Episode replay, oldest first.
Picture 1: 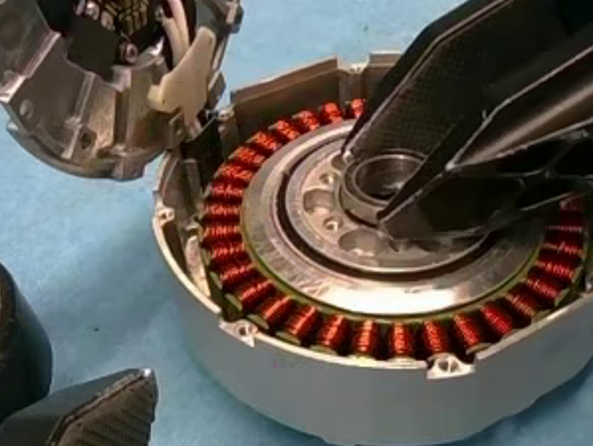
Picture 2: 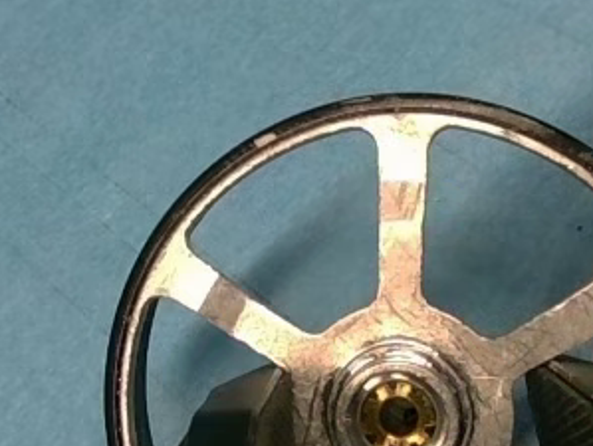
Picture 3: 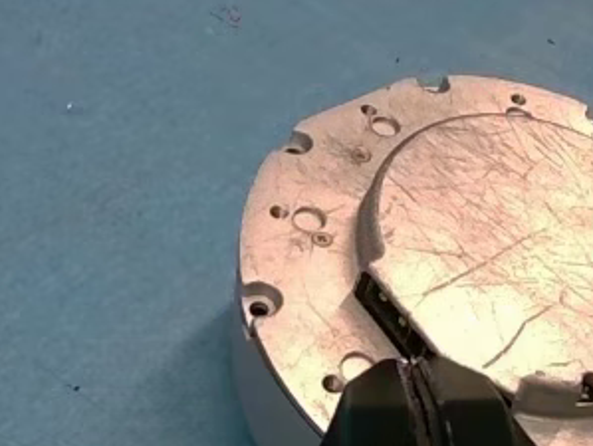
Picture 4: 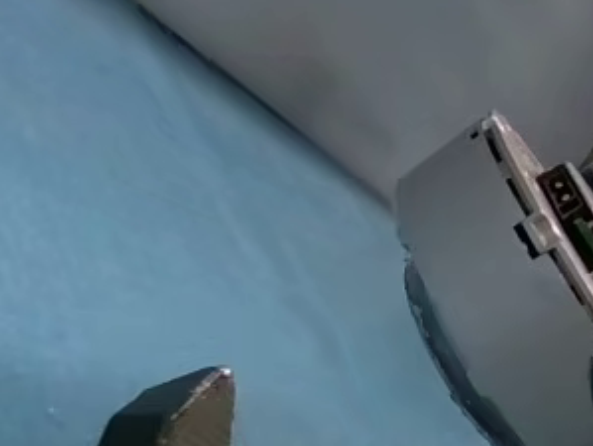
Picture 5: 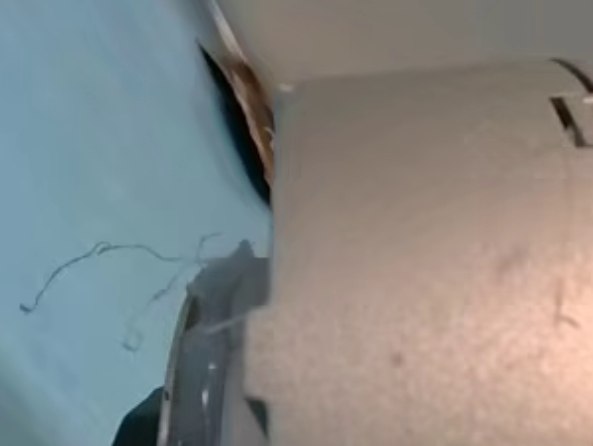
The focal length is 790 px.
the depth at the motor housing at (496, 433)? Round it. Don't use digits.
six centimetres

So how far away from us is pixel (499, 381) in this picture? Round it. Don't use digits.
six centimetres

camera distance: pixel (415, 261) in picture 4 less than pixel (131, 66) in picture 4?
yes

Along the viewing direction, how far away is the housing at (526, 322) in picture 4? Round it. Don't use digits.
twelve centimetres

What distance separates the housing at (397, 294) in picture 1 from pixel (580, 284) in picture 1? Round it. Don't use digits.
four centimetres

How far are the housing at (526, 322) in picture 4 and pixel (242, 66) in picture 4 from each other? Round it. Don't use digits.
forty-nine centimetres

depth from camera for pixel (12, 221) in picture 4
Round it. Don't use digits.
twenty-five centimetres

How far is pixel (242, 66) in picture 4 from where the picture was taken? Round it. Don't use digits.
fifty-nine centimetres

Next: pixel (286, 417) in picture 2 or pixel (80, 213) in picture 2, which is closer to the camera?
pixel (286, 417) in picture 2

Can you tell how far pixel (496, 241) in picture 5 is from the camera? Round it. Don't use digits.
six centimetres

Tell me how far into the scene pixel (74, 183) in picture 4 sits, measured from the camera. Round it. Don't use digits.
thirty centimetres

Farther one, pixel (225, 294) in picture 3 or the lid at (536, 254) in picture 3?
pixel (225, 294) in picture 3

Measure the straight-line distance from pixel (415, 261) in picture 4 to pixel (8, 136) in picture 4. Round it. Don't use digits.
nineteen centimetres

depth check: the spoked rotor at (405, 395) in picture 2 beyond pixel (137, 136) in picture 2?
no

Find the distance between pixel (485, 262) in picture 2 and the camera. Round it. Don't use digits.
fourteen centimetres

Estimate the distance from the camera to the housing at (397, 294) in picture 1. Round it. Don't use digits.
fourteen centimetres

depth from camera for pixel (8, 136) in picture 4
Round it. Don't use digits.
twenty-nine centimetres

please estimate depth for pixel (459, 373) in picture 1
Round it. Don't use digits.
twelve centimetres

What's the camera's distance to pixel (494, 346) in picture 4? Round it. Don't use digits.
thirteen centimetres

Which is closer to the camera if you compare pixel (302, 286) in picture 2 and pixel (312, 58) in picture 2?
pixel (302, 286) in picture 2

